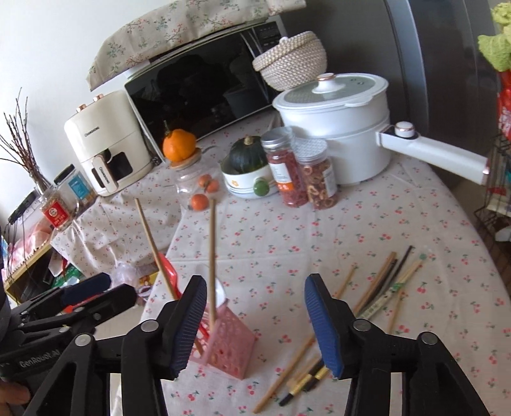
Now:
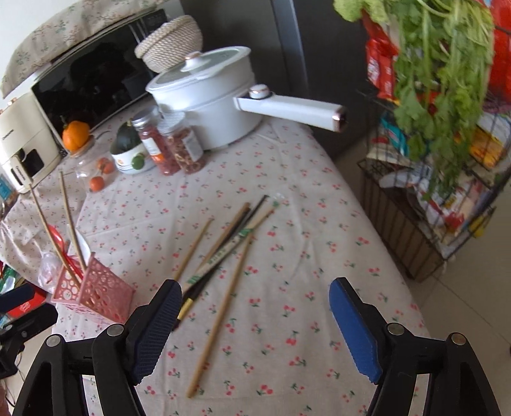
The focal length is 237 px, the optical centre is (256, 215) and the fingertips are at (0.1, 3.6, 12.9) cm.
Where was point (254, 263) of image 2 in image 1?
[405, 322]
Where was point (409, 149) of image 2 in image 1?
out of view
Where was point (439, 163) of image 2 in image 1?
out of view
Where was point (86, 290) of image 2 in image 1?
[214, 346]
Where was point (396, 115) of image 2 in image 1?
out of view
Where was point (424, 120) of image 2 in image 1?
out of view
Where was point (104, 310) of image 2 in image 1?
[226, 366]
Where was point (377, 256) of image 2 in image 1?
[508, 317]
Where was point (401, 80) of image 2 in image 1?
out of view
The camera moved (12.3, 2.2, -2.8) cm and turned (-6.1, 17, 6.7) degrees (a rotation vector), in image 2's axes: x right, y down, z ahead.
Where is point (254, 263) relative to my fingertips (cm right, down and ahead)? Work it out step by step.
In image 1: (405, 322)
Lens distortion: too large to triangulate
Depth by eye: about 31.1 cm
Right of the camera = (x - centre x) * depth / focal length = (254 - 256) * 31.1 / 237 = -0.3 cm
Down from the camera = (y - centre y) * depth / focal length = (263 - 215) * 31.1 / 237 = 6.3 cm
From the fingertips = (right, down, depth) - fingertips = (-0.3, 6.3, 31.1) - (0.1, 3.6, 12.9) = (-0.4, 2.7, 18.2) cm
Between the fingers? no
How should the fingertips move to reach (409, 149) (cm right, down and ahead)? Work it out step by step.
In image 1: out of view, so can't triangulate
Depth by eye: about 22.4 cm
Right of the camera: about 17.7 cm
Down from the camera: about -7.6 cm
From the fingertips = (right, down, depth) - fingertips = (17.7, -7.6, 22.4) - (0.1, 3.6, 12.9) = (17.6, -11.2, 9.5) cm
Between the fingers? no
